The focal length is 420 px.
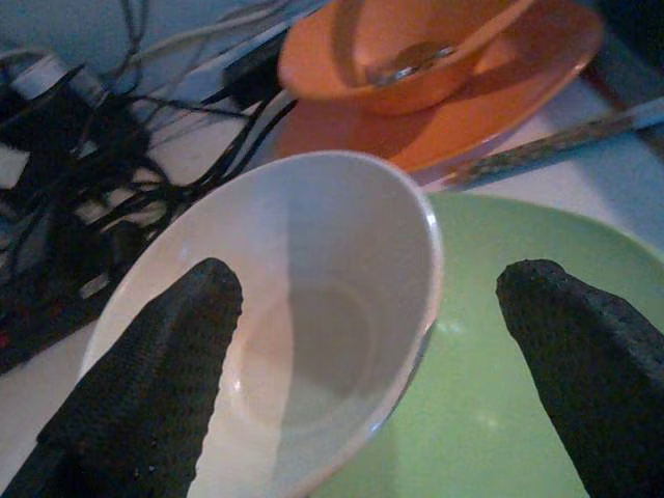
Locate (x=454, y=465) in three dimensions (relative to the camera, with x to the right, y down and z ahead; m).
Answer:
(0.046, 0.078, 0.157)

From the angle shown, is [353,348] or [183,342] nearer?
[183,342]

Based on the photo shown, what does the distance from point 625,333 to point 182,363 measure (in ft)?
0.235

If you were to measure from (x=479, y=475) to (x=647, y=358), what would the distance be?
0.365 ft

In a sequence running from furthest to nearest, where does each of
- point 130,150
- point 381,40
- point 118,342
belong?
point 130,150 > point 381,40 > point 118,342

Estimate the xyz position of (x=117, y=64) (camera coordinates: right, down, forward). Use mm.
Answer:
(-238, -213, 462)

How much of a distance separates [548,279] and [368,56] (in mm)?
297

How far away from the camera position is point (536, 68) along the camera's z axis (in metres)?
0.262

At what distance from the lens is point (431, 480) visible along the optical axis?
15.8 cm

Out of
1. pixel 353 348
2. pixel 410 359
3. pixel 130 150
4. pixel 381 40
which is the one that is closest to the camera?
pixel 410 359

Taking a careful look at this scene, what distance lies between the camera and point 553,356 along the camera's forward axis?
0.269 ft

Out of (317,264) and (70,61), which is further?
(70,61)

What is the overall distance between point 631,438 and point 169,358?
0.232 feet

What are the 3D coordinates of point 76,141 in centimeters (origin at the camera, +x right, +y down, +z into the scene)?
(-25.7, -11.5, 42.0)

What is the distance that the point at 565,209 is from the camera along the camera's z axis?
0.666 feet

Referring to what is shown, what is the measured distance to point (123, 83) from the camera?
473mm

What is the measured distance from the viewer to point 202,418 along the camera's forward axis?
7.9 cm

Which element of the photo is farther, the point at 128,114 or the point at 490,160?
the point at 128,114

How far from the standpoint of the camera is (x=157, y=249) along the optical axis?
19.8 centimetres

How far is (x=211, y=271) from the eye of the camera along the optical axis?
93 mm

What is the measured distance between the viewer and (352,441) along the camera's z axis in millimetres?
109

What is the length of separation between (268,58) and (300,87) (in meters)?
0.169

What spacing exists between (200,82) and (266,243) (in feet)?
1.120
